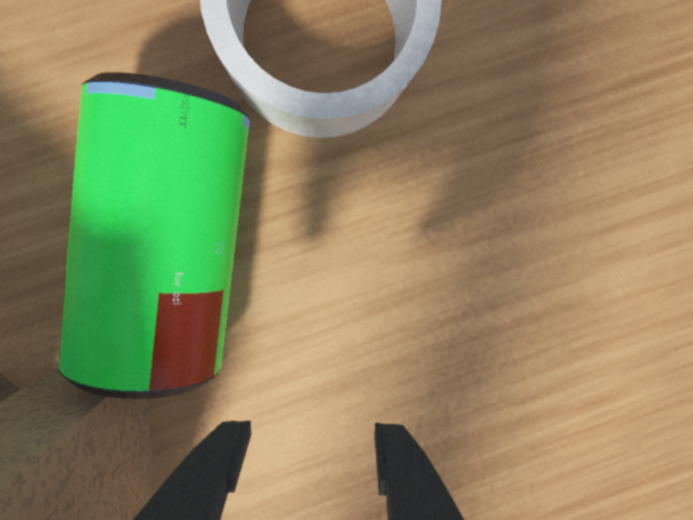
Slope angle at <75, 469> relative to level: 90°
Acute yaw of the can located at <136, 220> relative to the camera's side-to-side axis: 82°
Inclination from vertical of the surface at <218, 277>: 23°
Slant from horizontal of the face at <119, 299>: 1°
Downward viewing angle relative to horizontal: 83°
